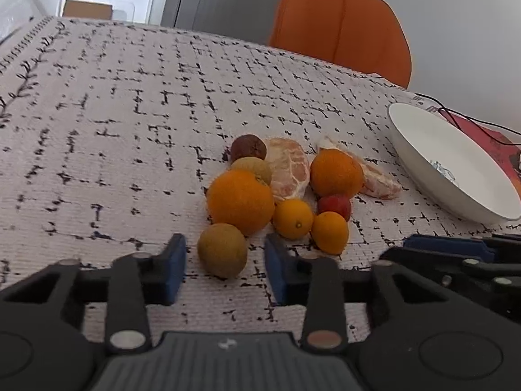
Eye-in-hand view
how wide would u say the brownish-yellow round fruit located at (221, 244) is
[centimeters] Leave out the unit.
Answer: 2.4
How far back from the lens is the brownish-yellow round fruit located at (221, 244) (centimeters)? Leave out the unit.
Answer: 16.0
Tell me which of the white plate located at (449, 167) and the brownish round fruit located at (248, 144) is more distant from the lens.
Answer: white plate
